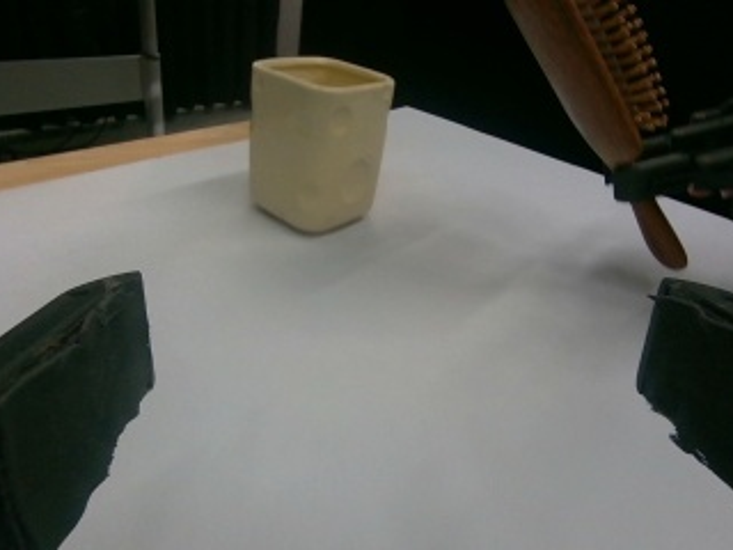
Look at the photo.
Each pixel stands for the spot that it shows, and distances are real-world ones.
Q1. How far is it from the spot at pixel (351, 365) over to the spot at pixel (230, 179)? A rough figure will do. Reply in plain English.
A1. Straight-line distance, the spot at pixel (351, 365) to the spot at pixel (230, 179): 24 centimeters.

Q2. Report the depth value at the spot at pixel (715, 154). A rough figure will do. Answer in a sentence.
A2. From where the picture was taken, the spot at pixel (715, 154) is about 29 centimeters away.

Q3. Tell me the distance from the viewpoint to the spot at pixel (225, 351). A rough figure will do. Answer in a sentence.
A3. The estimated depth of the spot at pixel (225, 351) from the camera is 26 centimeters.

Q4. Distance from the spot at pixel (241, 53) to the spot at pixel (225, 351)? A rough figure will do. Reply in plain English.
A4. Straight-line distance, the spot at pixel (225, 351) to the spot at pixel (241, 53): 248 centimeters.

Q5. Need depth of the spot at pixel (241, 53) from the camera. A rough figure will do. Answer in a sentence.
A5. The distance between the camera and the spot at pixel (241, 53) comes out to 241 centimeters.

Q6. How far is it from the spot at pixel (175, 239) over to the spot at pixel (530, 170)? A rough figure will do. Answer in a sentence.
A6. Going straight from the spot at pixel (175, 239) to the spot at pixel (530, 170) covers 41 centimeters.

Q7. Do you think the spot at pixel (230, 179) or the spot at pixel (530, 170) is closer to the camera? Answer in a sentence.
A7. Looking at the spot at pixel (230, 179) and the spot at pixel (530, 170), the camera sits closer to the spot at pixel (230, 179).

Q8. Tell me the distance from the viewpoint to the spot at pixel (175, 239). A rough figure will do. Answer in a sentence.
A8. The spot at pixel (175, 239) sits 34 centimeters from the camera.

